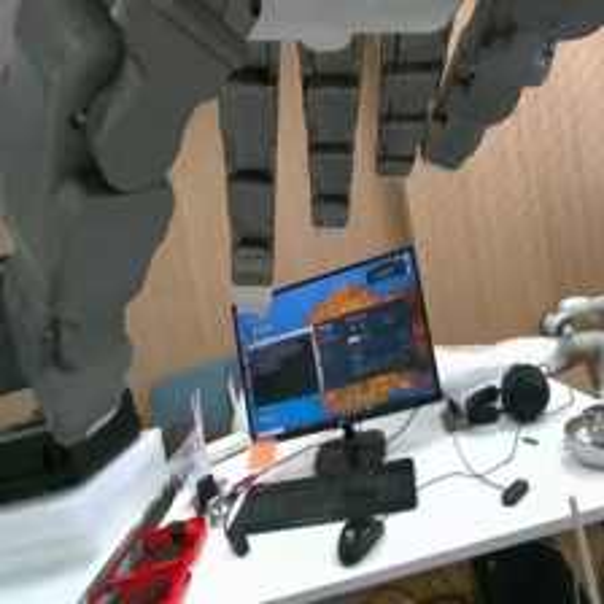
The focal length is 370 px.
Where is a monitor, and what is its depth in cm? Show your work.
Location: (351, 343)
Opposite edges: (244, 369), (427, 323)
Size in pixels = sqrt((427 - 244)^2 + (369 - 323)^2) = 189 px
True size: about 54.0 cm
Depth = focal length * true size / size in pixels = 370 * 54.0 / 189 = 105.7 cm
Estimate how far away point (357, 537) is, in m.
0.71
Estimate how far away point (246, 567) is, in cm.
77.6
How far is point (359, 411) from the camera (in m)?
1.04
